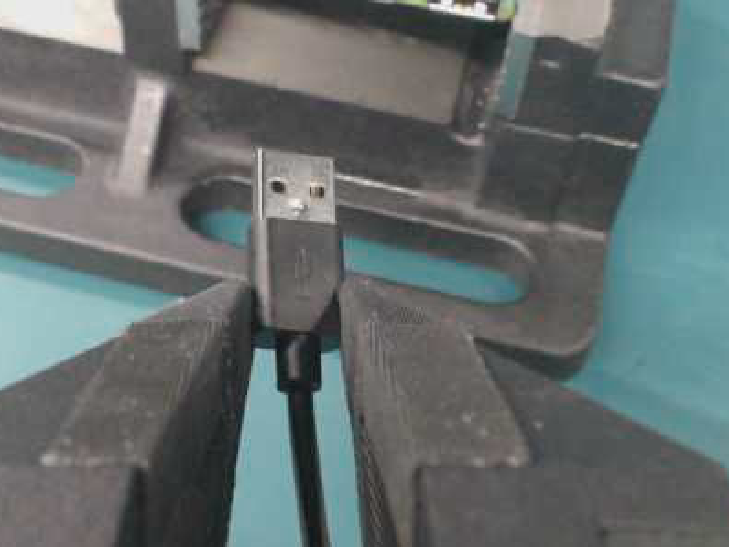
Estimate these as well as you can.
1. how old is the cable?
i can't tell the cable's age from a photo.
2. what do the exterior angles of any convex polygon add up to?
they always add up to 360 degrees, taking one at each corner.
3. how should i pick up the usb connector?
grip the plastic housing, not the metal end
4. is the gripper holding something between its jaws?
yes, it's got something pinched between its two dark jaws.
5. Could you estimate how far point (374,244) is from the camera? Tell me briefly.
26.5 cm.
6. ok so the plug at (295,229) and point (698,324), which one is further away from the camera in this shot
Tell me briefly.
Probably point (698,324).
7. Give me the range from the camera to point (669,125). Answer in a sentence.
It's roughly 29.9 cm from the lens.
